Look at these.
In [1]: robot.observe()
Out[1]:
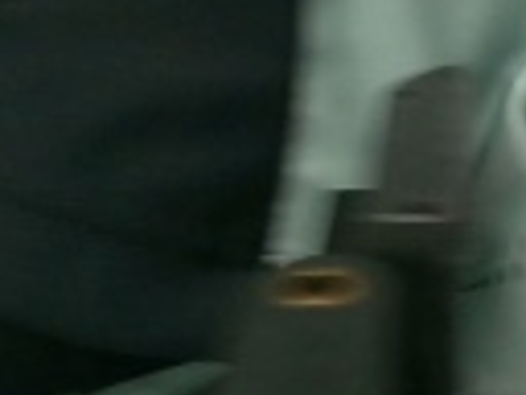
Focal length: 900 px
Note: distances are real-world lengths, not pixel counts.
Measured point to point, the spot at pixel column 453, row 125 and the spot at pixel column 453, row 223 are 0.6 inches apart.
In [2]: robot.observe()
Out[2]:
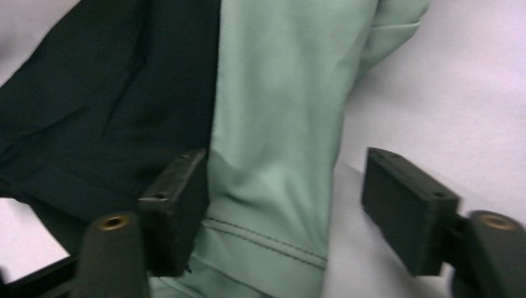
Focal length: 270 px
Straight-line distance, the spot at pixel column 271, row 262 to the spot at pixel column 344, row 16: 3.0 inches.
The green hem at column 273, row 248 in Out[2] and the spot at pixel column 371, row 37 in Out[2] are 3.0 inches apart.
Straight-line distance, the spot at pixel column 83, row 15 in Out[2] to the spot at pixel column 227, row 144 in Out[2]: 5.1 inches.
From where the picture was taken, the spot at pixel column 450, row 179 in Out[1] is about 3.1 inches away.
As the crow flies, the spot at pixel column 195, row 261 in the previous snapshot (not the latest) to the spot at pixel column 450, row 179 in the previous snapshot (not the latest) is 2.0 inches.
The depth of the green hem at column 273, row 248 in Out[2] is 3.3 inches.
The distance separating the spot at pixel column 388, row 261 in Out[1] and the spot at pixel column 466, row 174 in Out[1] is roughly 0.5 inches.
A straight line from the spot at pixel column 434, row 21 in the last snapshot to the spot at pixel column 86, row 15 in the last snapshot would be 7.6 inches long.
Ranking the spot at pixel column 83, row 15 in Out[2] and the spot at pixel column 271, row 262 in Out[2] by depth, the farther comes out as the spot at pixel column 83, row 15 in Out[2].
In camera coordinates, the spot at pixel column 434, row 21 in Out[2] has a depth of 5.7 inches.
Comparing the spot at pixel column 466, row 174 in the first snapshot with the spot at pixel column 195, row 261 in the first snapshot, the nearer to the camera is the spot at pixel column 466, row 174 in the first snapshot.
